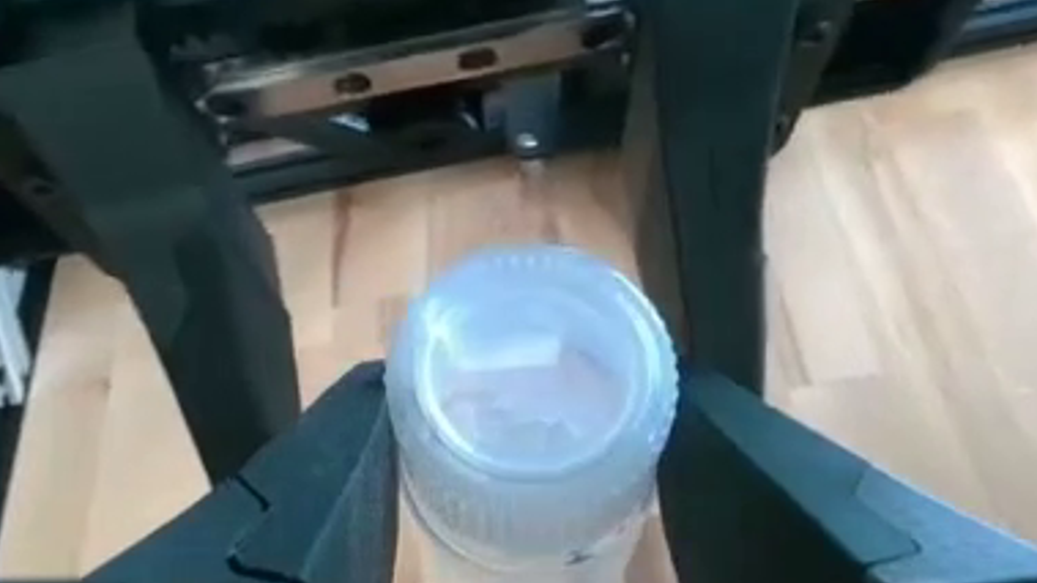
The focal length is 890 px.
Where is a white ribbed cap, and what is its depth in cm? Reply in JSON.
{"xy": [529, 357], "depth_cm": 9.9}
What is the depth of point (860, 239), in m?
0.437
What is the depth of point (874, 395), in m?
0.394
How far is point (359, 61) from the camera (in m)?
0.141
